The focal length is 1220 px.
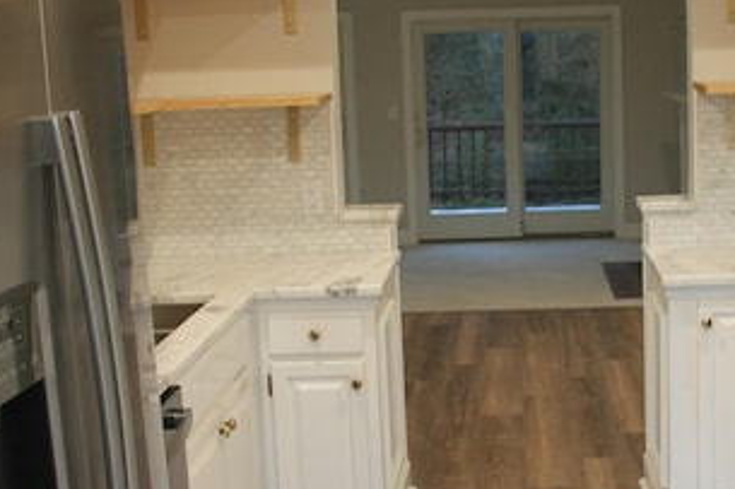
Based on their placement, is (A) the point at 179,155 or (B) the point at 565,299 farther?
(B) the point at 565,299

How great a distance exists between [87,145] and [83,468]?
418 millimetres

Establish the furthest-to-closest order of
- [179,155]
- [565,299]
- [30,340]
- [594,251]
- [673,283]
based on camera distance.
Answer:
[594,251] → [565,299] → [179,155] → [673,283] → [30,340]

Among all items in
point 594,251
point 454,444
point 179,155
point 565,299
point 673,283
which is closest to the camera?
point 673,283

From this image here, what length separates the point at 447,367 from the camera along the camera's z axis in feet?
19.9

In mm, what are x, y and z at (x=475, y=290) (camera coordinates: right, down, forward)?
(713, 300, 7983)

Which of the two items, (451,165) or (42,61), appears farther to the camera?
(451,165)

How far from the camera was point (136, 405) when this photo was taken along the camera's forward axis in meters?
1.82

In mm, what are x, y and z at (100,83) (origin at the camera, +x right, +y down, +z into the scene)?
(-368, -225, 1761)

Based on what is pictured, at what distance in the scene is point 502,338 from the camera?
21.7ft

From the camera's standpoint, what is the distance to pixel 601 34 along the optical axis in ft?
31.5

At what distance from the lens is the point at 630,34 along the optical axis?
9448 mm

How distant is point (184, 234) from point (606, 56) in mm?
6177

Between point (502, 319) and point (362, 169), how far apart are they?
10.1ft

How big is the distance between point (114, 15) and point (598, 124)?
839 centimetres

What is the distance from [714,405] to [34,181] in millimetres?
2373

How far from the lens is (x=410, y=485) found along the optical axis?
432 cm

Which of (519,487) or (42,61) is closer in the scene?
(42,61)

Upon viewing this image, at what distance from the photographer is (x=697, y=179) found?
3.87 m

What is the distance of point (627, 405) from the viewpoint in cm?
525

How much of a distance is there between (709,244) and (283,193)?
55.4 inches

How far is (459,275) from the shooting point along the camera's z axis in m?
8.54

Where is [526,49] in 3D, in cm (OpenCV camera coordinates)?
(129, -159, 985)
